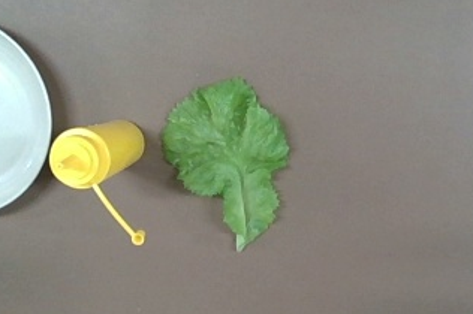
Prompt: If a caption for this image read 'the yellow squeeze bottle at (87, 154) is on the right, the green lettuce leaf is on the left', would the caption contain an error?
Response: yes

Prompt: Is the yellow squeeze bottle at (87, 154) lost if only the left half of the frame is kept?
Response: no

